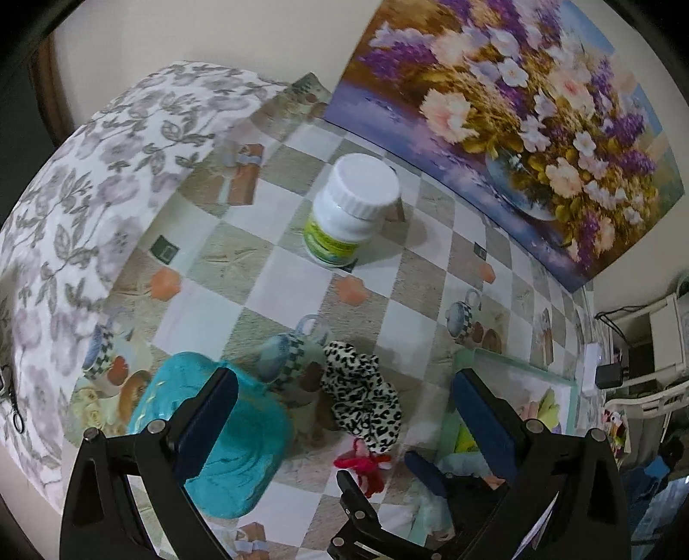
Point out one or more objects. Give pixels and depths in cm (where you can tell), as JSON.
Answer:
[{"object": "scrunchie", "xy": [362, 396], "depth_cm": 19.7}, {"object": "flower painting", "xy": [517, 108], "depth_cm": 22.5}, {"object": "floral cloth", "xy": [86, 194]}]

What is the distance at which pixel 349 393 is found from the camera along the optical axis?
197 mm

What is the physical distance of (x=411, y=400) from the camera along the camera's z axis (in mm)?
240

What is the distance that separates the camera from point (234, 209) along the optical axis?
24.1cm

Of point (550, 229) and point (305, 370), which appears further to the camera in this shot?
point (550, 229)

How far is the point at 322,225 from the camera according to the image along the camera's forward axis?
19.8 cm

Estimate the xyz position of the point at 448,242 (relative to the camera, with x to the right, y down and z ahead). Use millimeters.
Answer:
(137, -69, 318)

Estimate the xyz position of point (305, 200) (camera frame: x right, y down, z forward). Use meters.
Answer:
(-0.041, -0.103, 0.271)

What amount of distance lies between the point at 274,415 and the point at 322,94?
0.46 metres

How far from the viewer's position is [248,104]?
296mm

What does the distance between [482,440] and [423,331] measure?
7.63 inches

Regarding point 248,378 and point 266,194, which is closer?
point 248,378

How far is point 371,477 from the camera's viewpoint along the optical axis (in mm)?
182

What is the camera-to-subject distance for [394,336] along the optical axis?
25.5 cm

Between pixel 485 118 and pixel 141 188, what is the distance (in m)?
0.43

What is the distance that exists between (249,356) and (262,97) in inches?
14.72

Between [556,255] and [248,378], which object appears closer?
[248,378]

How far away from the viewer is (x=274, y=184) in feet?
0.87
